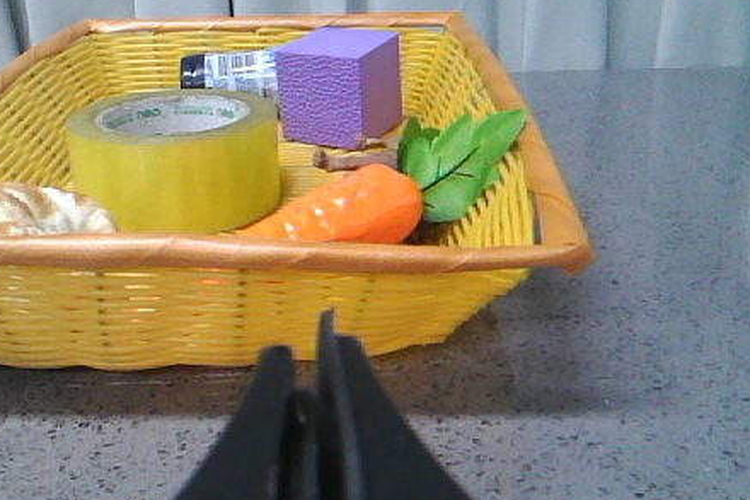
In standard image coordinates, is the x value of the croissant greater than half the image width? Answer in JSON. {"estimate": "no"}
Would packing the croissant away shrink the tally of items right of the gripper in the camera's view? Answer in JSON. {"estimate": "no"}
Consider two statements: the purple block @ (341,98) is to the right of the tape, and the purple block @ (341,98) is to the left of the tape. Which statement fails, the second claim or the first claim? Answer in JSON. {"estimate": "the second claim"}
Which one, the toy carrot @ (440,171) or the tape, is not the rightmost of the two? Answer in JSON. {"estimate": "the tape"}
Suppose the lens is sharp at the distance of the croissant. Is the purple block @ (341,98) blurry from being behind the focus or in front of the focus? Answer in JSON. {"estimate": "behind the focus"}
